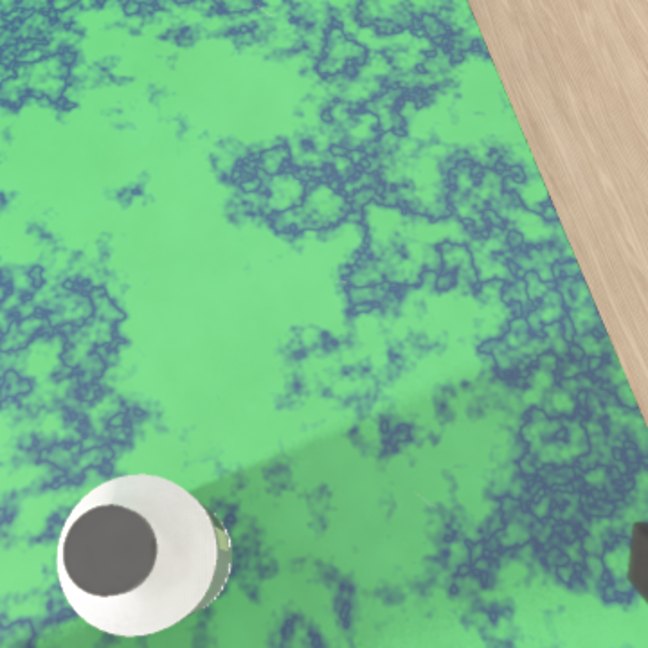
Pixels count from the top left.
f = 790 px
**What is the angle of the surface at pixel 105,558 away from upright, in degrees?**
About 90°.

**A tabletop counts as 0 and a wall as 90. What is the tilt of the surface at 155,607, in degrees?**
About 63°.

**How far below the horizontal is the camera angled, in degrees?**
About 73°.

